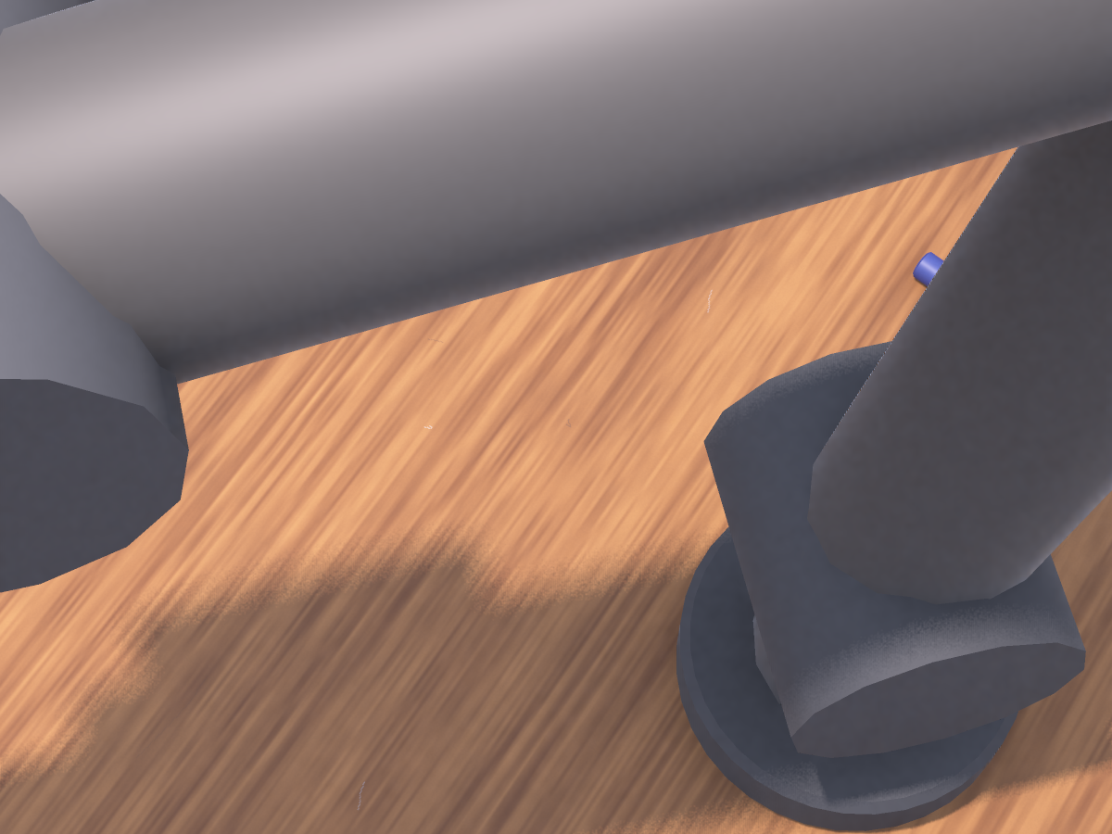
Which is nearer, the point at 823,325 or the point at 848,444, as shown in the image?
the point at 848,444

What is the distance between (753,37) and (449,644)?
0.527 metres

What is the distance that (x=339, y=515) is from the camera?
36.11 inches

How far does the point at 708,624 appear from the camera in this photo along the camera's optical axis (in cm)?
85.9

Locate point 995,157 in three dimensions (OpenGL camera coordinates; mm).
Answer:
(211, 124, -996)

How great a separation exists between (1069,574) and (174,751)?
39.2 centimetres

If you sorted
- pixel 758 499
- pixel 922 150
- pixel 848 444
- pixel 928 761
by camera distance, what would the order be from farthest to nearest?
pixel 928 761, pixel 758 499, pixel 848 444, pixel 922 150

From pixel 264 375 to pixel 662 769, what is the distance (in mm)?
255

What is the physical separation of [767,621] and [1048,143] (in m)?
0.258

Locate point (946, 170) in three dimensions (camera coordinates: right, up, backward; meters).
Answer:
(0.186, 0.118, -0.993)

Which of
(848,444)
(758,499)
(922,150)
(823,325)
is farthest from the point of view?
(823,325)

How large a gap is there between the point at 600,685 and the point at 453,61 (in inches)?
20.27

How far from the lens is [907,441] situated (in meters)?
0.644

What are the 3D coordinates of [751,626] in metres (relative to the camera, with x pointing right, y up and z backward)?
(0.081, -0.087, -0.858)

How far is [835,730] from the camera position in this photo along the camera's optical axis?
0.743 meters

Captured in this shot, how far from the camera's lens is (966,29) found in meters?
0.402

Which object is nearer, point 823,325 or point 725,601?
point 725,601

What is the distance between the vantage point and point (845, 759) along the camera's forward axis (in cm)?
83.5

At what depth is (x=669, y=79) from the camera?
1.324 feet

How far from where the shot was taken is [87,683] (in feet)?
2.901

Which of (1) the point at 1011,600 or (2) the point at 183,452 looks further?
(1) the point at 1011,600

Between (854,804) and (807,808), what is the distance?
0.019 meters

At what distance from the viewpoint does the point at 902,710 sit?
2.427 feet
